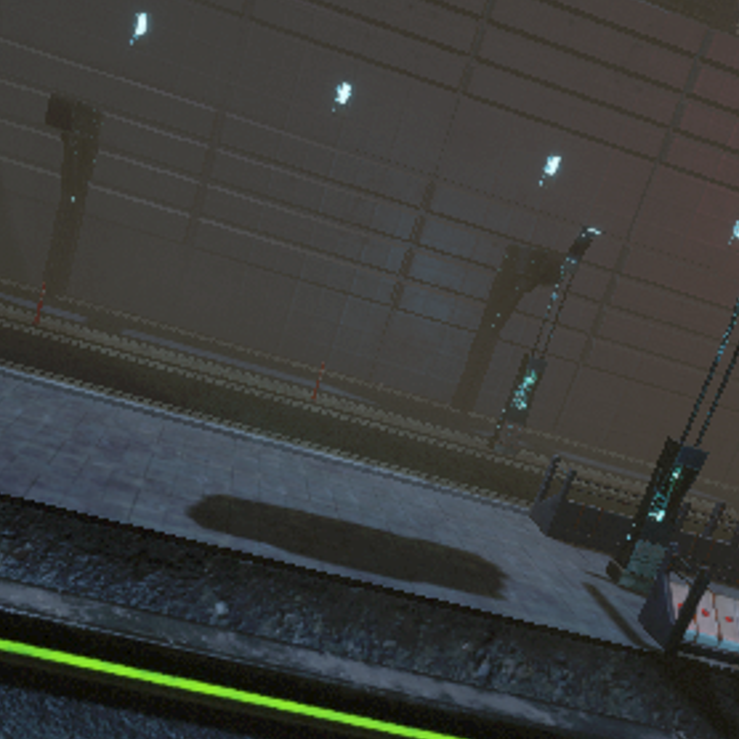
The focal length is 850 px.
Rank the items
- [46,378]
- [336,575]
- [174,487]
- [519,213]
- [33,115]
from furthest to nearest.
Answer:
[519,213] > [33,115] > [46,378] > [174,487] > [336,575]

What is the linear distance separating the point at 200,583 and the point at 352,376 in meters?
15.6

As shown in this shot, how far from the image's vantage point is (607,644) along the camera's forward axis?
11.3 meters

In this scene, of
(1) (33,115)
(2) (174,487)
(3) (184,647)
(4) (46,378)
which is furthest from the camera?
(1) (33,115)

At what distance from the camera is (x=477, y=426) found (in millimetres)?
23705

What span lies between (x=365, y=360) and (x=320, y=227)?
4031 millimetres

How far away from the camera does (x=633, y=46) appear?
2435cm

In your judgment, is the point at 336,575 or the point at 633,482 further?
the point at 633,482

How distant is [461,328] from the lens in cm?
2529

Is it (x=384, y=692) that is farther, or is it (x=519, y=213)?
(x=519, y=213)

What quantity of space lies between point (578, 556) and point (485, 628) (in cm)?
426

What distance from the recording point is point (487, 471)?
18746mm

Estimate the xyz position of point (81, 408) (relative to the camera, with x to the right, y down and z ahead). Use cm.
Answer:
(-485, 69, 1403)

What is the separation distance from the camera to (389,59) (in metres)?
23.6

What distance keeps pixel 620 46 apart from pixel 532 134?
10.3 ft

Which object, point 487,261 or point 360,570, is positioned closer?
point 360,570

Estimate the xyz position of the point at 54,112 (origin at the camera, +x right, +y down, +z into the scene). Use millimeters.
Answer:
(-7049, -5605, 19290)

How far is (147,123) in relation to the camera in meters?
23.2

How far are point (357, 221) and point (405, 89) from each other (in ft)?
12.1

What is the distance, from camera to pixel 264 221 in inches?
941

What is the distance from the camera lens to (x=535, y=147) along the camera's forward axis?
2473cm

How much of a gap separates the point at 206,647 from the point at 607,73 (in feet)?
68.4

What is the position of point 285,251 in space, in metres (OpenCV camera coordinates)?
(-2.40, -3.19, 24.13)
